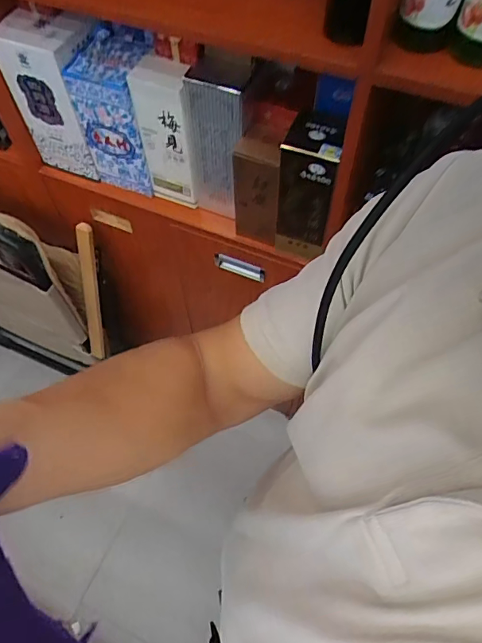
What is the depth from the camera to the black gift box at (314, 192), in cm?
79.3
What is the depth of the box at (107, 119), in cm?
90.9
